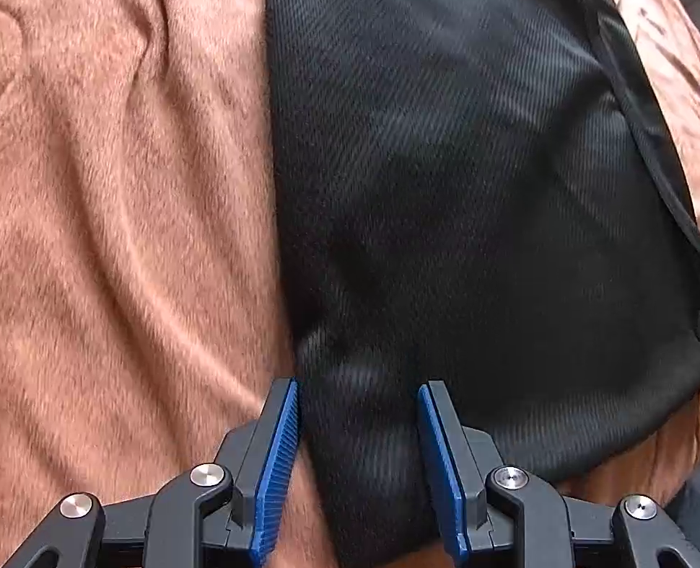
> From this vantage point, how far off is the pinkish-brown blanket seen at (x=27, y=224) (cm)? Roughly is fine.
9 centimeters
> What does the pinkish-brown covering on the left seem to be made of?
It seems to be made of a soft, plush fabric.
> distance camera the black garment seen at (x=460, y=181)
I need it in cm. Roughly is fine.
14 centimeters
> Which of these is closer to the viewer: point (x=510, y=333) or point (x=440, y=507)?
point (x=440, y=507)
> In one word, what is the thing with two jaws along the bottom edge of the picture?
Gripper
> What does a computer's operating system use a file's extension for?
Identifying the file type
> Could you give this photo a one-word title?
Textures
